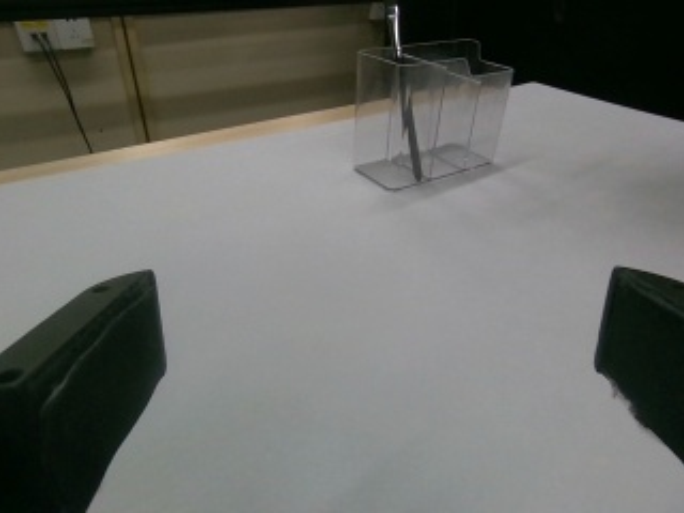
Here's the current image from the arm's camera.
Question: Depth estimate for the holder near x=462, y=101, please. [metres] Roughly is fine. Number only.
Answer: 0.37

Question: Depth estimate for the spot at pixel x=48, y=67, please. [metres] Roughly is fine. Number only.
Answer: 1.23

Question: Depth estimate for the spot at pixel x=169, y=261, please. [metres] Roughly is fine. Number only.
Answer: 0.30

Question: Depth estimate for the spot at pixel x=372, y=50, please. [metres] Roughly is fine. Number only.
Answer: 0.37

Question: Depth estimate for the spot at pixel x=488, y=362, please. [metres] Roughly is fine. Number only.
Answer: 0.23

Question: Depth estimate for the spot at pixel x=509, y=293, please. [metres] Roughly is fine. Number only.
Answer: 0.28

